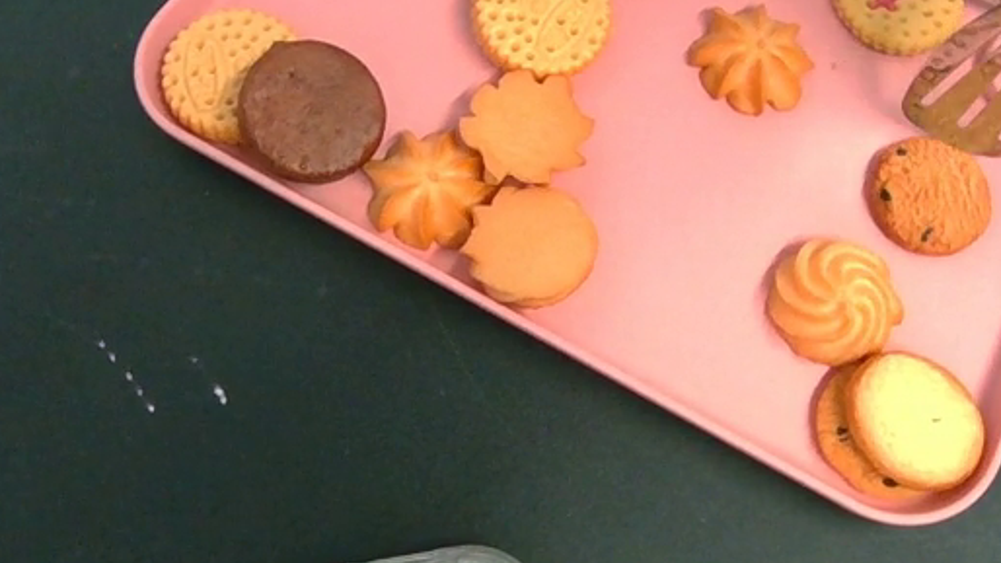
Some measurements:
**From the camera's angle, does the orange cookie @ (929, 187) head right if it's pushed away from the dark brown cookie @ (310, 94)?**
Yes.

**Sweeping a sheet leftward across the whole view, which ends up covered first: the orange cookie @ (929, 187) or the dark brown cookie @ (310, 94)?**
The orange cookie.

